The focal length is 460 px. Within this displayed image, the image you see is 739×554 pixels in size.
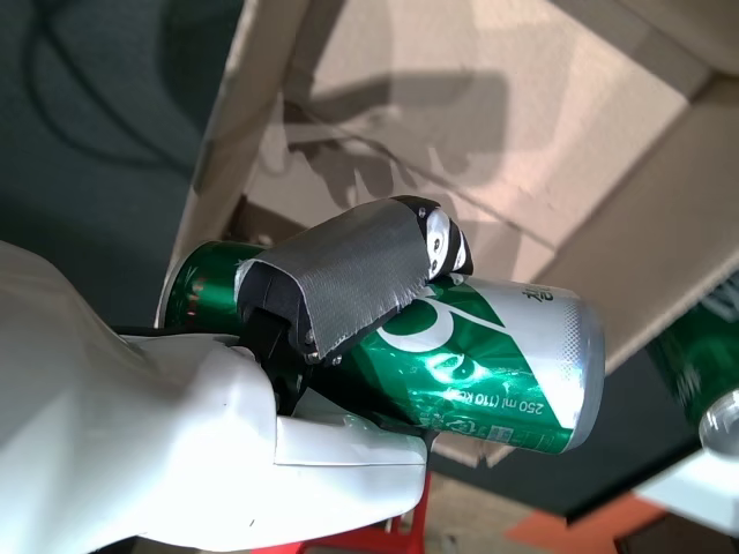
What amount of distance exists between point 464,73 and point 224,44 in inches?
4.66

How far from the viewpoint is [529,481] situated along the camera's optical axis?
0.450m

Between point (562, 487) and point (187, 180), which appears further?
point (562, 487)

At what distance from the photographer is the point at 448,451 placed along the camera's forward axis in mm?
258

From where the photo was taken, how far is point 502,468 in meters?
0.436

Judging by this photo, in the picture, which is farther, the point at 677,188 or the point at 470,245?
the point at 470,245

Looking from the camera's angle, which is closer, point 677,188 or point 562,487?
point 677,188

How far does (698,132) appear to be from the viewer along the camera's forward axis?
21.7 centimetres

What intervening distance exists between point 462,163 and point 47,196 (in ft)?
0.799

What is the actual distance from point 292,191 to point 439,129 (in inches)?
3.47

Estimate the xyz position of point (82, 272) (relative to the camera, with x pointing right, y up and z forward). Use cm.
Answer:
(-19.4, 0.5, 30.1)

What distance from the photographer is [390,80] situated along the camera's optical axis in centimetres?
22.5

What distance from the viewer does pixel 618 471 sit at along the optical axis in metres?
0.436

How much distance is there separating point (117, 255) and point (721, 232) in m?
0.324

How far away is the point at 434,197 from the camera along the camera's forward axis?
26.1 cm

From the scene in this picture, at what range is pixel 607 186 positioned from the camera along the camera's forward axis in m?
0.254

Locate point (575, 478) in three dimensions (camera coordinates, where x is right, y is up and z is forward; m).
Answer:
(0.200, -0.195, 0.443)
